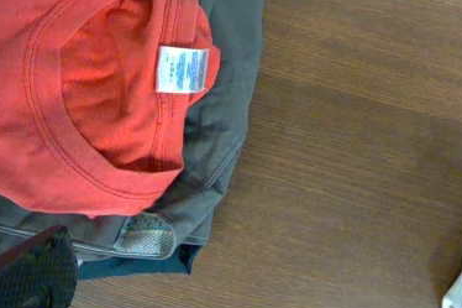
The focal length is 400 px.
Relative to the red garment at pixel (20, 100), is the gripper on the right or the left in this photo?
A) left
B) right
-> B
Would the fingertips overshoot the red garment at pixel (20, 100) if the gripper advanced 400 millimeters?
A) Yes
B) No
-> A
